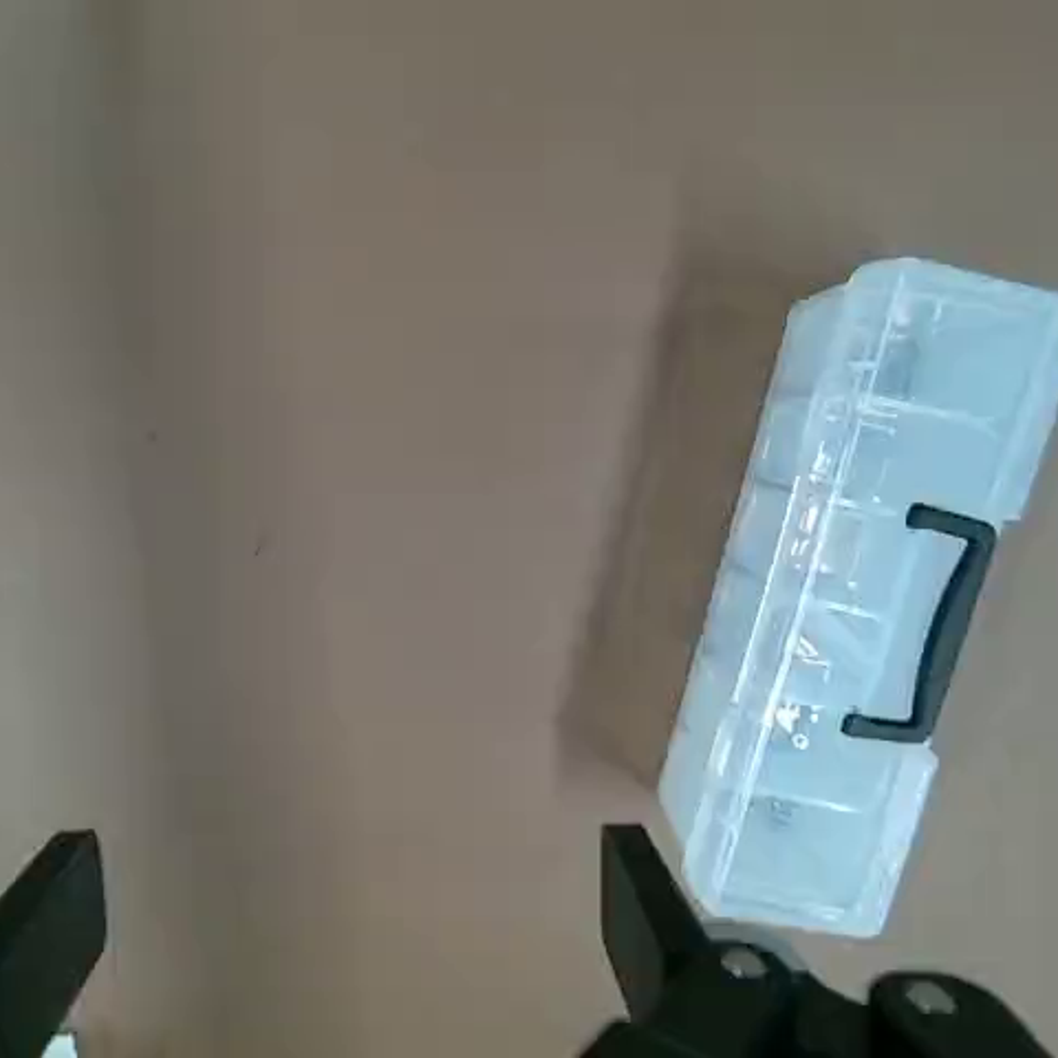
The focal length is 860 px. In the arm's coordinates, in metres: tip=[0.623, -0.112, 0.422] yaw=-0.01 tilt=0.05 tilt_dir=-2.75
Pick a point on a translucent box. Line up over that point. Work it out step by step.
Translucent box: pixel (865, 598)
Spot straight below the gripper: (425, 530)
Error right in the picture ≈ 0.241 m
Error up in the picture ≈ -0.025 m
Picture right, in the arm's axes = (cos(yaw), sin(yaw)) = (cos(-0.01), sin(-0.01)) = (1.000, -0.010)
Picture up, in the arm's axes = (-sin(yaw), cos(yaw)) = (0.010, 1.000)
Move = error right * picture right + error up * picture up = 0.241 * (1.000, -0.010) + (-0.025) * (0.010, 1.000) = (0.241, -0.027) m
New position = tip + move = (0.623, -0.112) + (0.241, -0.027) = (0.864, -0.139) m
Length of the move = sqrt(0.241^2 + (-0.027)^2) = 0.243 m
Already lined up (within 0.02 m)? 0.243 >= 0.02, so no
